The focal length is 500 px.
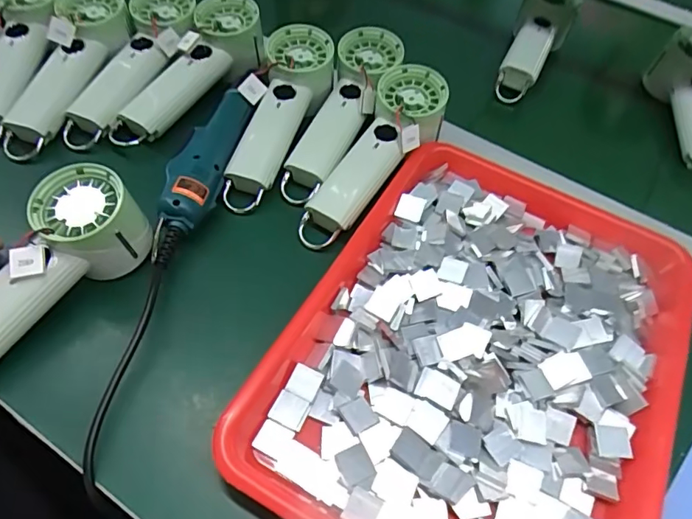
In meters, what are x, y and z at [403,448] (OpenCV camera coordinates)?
(0.035, 0.117, 0.309)

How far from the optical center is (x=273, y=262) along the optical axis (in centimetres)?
39.8

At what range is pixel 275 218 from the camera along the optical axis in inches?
16.34

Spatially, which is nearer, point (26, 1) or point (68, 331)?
point (68, 331)

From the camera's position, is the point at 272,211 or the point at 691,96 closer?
the point at 272,211

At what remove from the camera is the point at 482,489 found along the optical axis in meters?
0.305

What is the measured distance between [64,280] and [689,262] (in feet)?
1.555

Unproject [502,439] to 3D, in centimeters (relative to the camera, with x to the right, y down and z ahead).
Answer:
(10.0, 11.5, 32.1)

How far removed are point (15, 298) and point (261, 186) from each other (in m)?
0.195

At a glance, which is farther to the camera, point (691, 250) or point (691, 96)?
point (691, 96)

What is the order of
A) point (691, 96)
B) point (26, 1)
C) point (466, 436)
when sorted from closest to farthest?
point (466, 436), point (26, 1), point (691, 96)

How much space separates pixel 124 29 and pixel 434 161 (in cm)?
32.6

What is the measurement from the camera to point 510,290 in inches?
15.11

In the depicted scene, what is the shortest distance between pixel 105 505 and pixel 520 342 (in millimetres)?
290

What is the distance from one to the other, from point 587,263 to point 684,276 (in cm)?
7.0

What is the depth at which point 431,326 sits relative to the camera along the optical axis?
1.184ft

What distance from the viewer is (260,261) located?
0.392 m

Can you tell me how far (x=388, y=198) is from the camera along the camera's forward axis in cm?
41.7

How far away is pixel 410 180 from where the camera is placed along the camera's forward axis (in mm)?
437

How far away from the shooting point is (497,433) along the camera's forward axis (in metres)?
0.323

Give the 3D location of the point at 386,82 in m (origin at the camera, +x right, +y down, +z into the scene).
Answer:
(0.036, -0.159, 0.451)

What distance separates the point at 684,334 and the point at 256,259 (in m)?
0.323

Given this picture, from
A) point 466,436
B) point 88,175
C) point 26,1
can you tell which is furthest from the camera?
point 26,1
